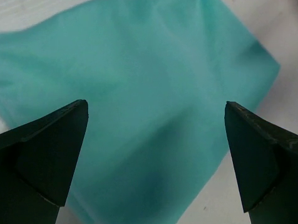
Prompt: Along the line the hand is pointing, how far ahead of the fingertips does the teal cloth near (x=124, y=70) lie?
(A) 129 mm (B) 433 mm (C) 236 mm (D) 70 mm
Response: (D)

Prompt: Tell me the sideways distance I'd have to cover to line up with the teal cloth near (x=124, y=70).
(A) 31 mm left (B) 31 mm right
Response: (A)

